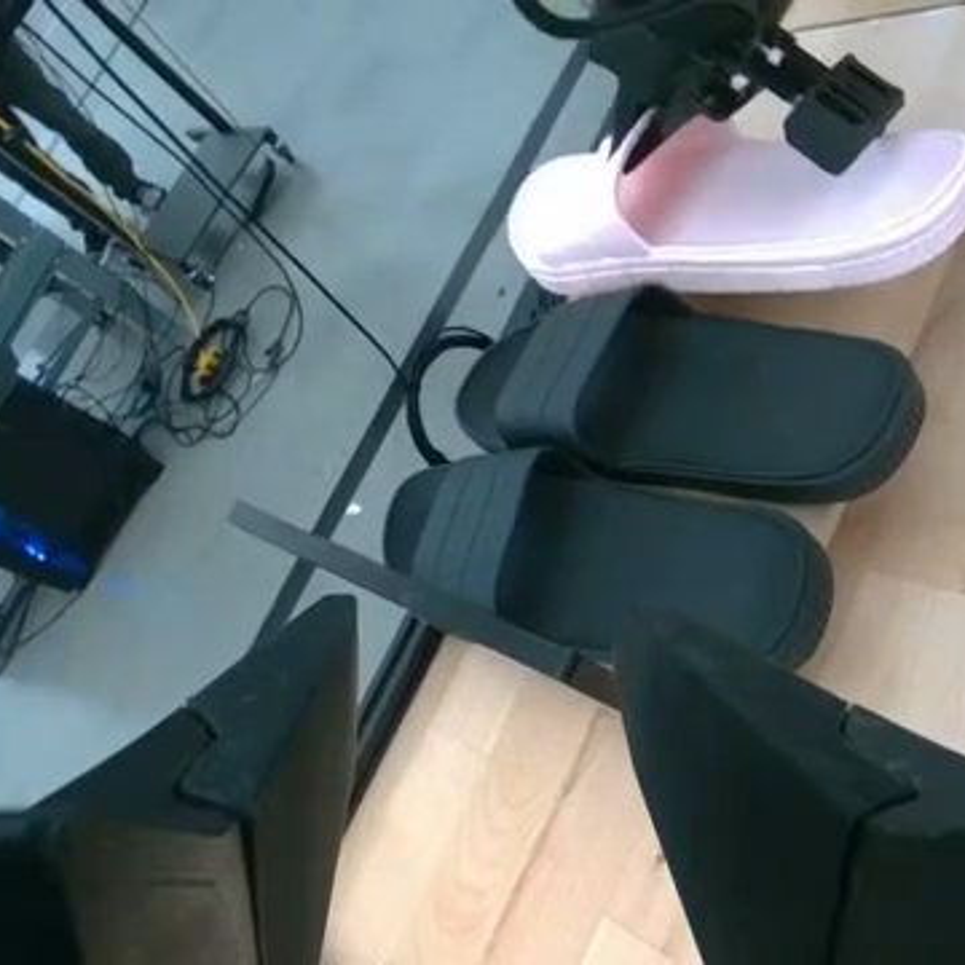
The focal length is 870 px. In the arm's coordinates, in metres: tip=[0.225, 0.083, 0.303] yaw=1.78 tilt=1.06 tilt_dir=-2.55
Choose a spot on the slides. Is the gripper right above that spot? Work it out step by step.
Slides: at (679, 457)
Spot straight below the gripper: (912, 921)
Error right in the picture ~ -0.032 m
Error up in the picture ~ 0.187 m
Picture right, in the arm's axes = (cos(yaw), sin(yaw)) = (cos(1.78), sin(1.78)) = (-0.208, 0.978)
Picture up, in the arm's axes = (-sin(yaw), cos(yaw)) = (-0.978, -0.208)
Move = error right * picture right + error up * picture up = -0.032 * (-0.208, 0.978) + 0.187 * (-0.978, -0.208) = (-0.176, -0.070) m
New position = tip + move = (0.225, 0.083) + (-0.176, -0.070) = (0.049, 0.013) m
Length of the move = sqrt((-0.176)**2 + (-0.070)**2) = 0.189 m
Lined up (within 0.02 m)? 0.189 >= 0.02, so no
